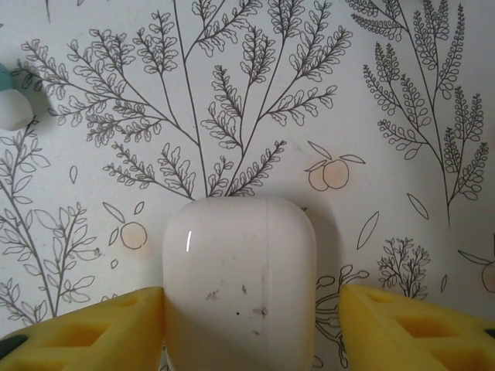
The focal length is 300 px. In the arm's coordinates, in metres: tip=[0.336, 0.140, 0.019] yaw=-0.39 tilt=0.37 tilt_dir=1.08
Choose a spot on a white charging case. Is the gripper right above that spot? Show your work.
White charging case: at (237, 283)
Where the gripper would land: (253, 300)
Error right in the image ≈ -0.005 m
Error up in the image ≈ 0.010 m
Image right, in the arm's axes = (cos(yaw), sin(yaw)) = (cos(-0.39), sin(-0.39)) = (0.925, -0.380)
Image up, in the arm's axes = (-sin(yaw), cos(yaw)) = (0.380, 0.925)
Move = error right · image right + error up · image up = -0.005 · (0.925, -0.380) + 0.010 · (0.380, 0.925) = (-0.001, 0.011) m
Goal = tip + move = (0.336, 0.140) + (-0.001, 0.011) = (0.335, 0.151) m
Length of the move = √((-0.001)² + 0.011²) = 0.011 m
Lined up (within 0.02 m)? 0.011 < 0.02, so yes
